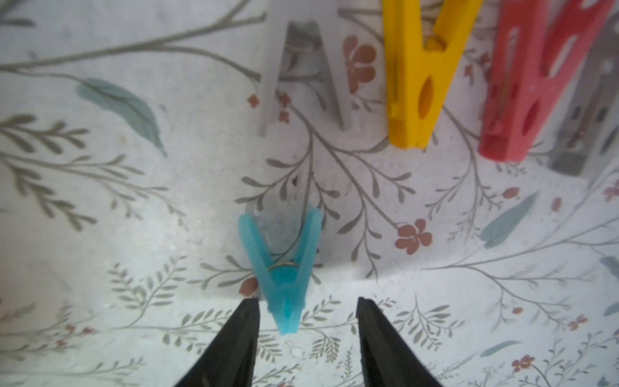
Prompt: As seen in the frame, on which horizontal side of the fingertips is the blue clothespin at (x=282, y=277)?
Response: Left

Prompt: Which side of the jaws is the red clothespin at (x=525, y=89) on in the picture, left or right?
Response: Right

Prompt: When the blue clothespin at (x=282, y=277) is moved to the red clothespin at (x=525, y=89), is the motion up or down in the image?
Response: Up

